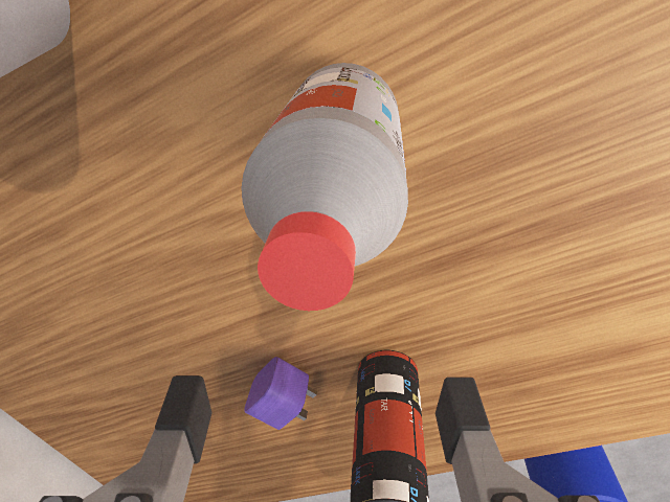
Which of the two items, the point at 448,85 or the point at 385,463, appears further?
the point at 385,463

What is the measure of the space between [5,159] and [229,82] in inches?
7.13

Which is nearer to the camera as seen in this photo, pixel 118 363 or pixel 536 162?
pixel 536 162

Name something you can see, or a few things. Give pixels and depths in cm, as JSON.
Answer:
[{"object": "can", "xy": [388, 432], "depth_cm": 30.3}, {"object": "bottle", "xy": [327, 185], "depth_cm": 14.4}, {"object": "charger", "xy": [278, 393], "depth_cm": 35.9}]

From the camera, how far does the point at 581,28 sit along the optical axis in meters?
0.230

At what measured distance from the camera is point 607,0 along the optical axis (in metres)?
0.222

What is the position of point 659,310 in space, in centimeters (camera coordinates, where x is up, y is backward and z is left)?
(-4.5, -32.5, -24.7)

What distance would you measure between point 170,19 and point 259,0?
54 mm

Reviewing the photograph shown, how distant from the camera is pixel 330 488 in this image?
0.509 meters

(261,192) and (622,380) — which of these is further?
(622,380)

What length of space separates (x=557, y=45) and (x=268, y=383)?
0.315 metres

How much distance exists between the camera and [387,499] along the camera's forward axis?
26.5 cm

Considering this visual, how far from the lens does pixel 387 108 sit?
0.681 ft

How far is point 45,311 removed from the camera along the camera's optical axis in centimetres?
38.8

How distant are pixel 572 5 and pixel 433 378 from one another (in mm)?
297

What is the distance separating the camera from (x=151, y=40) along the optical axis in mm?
254

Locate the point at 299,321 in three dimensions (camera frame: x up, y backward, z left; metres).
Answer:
(-0.061, -0.366, 0.030)

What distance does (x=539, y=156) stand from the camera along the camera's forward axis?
0.885 feet
